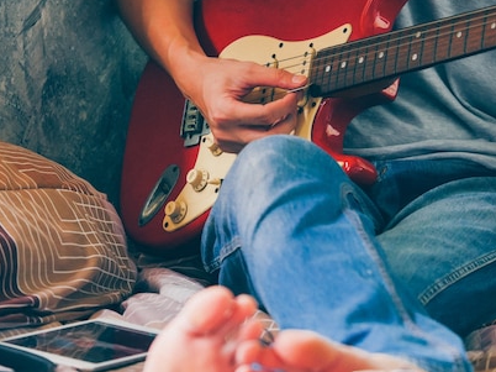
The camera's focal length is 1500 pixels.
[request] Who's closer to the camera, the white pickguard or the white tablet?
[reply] the white tablet
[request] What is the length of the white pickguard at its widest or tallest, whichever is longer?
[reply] Roughly 1.3 feet.
